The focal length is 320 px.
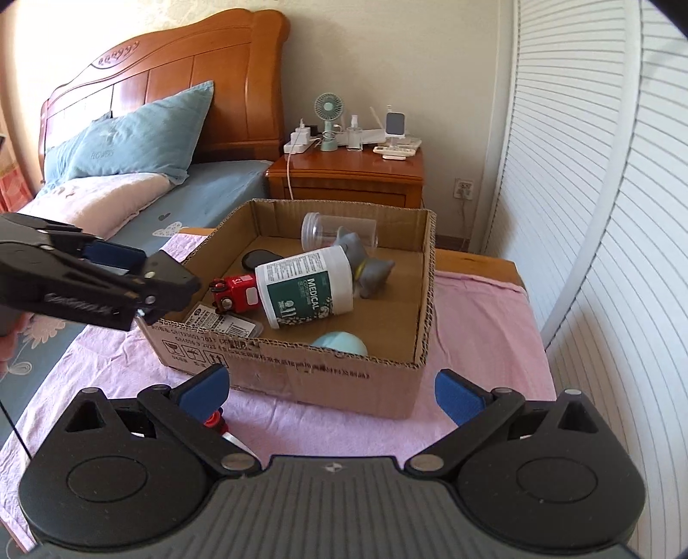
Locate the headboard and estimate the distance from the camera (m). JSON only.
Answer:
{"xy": [172, 78], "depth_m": 0.959}

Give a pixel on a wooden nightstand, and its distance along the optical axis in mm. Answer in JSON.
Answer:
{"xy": [348, 172], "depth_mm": 874}

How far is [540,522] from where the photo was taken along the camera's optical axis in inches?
1.34

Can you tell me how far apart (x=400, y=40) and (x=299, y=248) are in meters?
1.02

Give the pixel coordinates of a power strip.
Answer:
[299,146]

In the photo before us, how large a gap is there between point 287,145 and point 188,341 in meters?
0.97

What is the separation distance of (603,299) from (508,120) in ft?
2.86

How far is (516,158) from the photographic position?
89.5cm

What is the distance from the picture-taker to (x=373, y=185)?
2.910 feet

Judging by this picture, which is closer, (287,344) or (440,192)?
(287,344)

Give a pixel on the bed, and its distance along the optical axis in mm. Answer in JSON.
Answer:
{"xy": [207, 202], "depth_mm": 810}

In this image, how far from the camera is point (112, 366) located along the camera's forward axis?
0.973ft

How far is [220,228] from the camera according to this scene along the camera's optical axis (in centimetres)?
37.1

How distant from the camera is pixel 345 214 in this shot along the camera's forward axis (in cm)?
40.2

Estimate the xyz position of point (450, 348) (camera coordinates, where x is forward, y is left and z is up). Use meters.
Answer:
(0.305, -0.118, -0.054)

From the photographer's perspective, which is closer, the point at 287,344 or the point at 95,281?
the point at 95,281

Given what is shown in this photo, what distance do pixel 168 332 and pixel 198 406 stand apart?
17.1cm

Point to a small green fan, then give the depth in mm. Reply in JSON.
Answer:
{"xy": [329, 116], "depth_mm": 975}

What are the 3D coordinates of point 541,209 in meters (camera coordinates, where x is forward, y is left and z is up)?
(0.724, -0.572, 0.235)

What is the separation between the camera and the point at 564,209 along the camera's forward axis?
57.9 centimetres

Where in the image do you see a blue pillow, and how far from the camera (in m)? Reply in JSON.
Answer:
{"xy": [129, 138], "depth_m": 0.874}

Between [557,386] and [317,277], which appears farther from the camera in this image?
[557,386]

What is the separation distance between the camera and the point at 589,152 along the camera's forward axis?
0.44 meters
